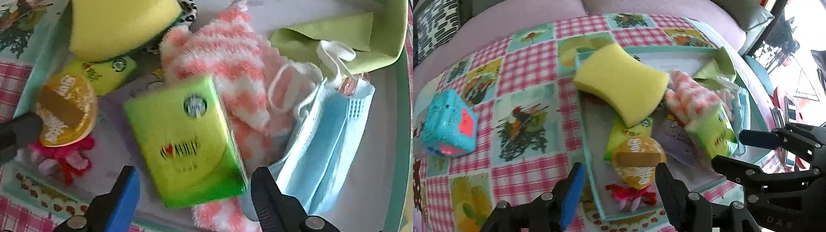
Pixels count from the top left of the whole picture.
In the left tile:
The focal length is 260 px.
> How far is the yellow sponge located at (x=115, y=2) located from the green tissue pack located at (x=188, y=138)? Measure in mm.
103 millimeters
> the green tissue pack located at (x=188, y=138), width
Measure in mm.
46 millimeters
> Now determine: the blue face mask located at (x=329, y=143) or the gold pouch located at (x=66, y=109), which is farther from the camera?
the gold pouch
